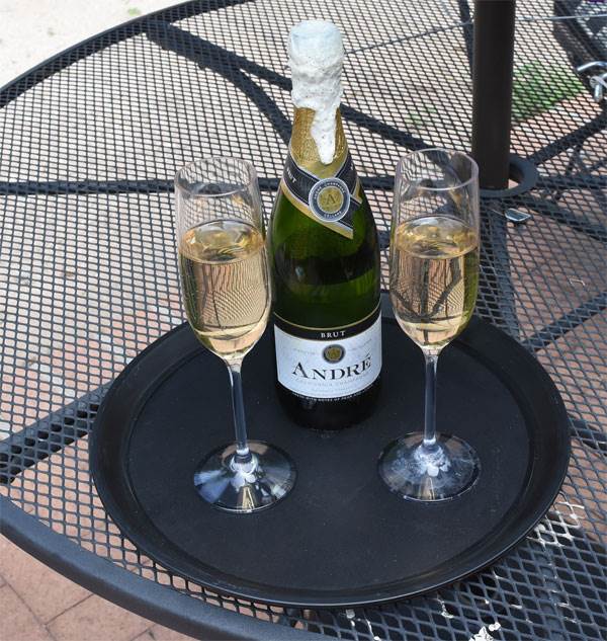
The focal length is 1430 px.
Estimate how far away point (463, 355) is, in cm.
114.9
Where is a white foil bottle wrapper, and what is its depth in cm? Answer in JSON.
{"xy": [318, 78], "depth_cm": 92.6}
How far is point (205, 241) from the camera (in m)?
0.977
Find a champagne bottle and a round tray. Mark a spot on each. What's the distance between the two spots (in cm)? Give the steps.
Champagne bottle: at (324, 251), depth ≈ 111.0 cm
Round tray: at (333, 472), depth ≈ 104.5 cm
Offset in the image plane ≈ 16.5 cm
Depth offset = 111.0 - 104.5 = 6.5 cm
Total distance = √(offset in the image plane² + depth offset²) = √(16.5² + 6.5²) = 17.7 cm
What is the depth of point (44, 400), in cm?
113.5
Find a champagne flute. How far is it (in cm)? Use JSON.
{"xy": [230, 315], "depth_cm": 96.2}
